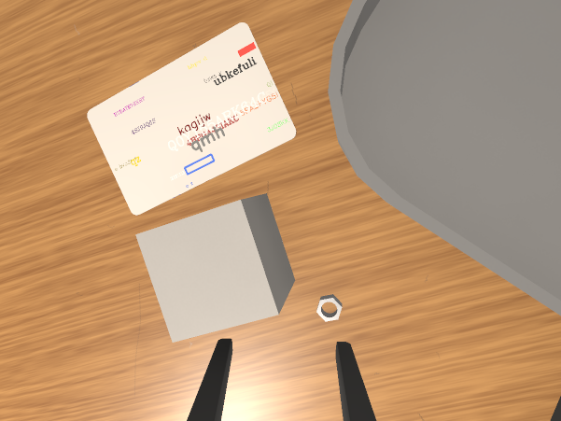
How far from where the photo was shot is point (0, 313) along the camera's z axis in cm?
19.2

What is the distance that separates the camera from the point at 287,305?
16.4cm

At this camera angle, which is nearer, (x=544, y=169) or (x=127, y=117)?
(x=544, y=169)

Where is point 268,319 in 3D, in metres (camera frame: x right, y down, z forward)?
(-0.005, 0.049, 0.166)

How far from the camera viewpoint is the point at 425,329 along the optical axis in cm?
15.5

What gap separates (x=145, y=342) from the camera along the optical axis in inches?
7.03

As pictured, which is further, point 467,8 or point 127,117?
point 127,117

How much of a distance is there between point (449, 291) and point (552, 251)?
40 mm

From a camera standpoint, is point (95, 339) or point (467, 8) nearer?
point (467, 8)

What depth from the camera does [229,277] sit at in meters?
0.12

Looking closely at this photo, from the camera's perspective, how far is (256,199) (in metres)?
0.14

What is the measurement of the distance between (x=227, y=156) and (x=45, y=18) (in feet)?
0.36

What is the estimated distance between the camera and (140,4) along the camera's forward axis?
0.16 m

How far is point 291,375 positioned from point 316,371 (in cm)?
1.2

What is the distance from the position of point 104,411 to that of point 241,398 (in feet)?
0.24

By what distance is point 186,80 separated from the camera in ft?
0.53

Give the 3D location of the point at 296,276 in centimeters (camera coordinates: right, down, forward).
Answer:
(0.7, 2.9, 16.2)
